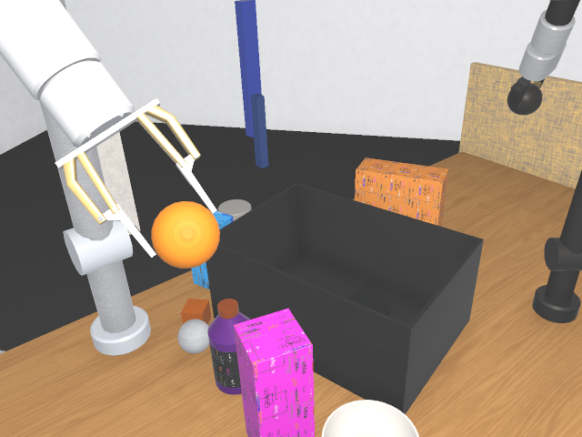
Q: How far is the point at [514, 123] located from the bottle seen at [225, 346]?
A: approx. 1.06m
Q: Can you see whether the box seen at [275, 376] or the point at [109, 96] is farther from the camera?
A: the box seen at [275, 376]
Q: What's the length of the vector from the box seen at [275, 376] to the ball seen at [194, 336]?
A: approx. 0.28m
Q: Depth of the point at [312, 202] from the viewer?
A: approx. 1.03m
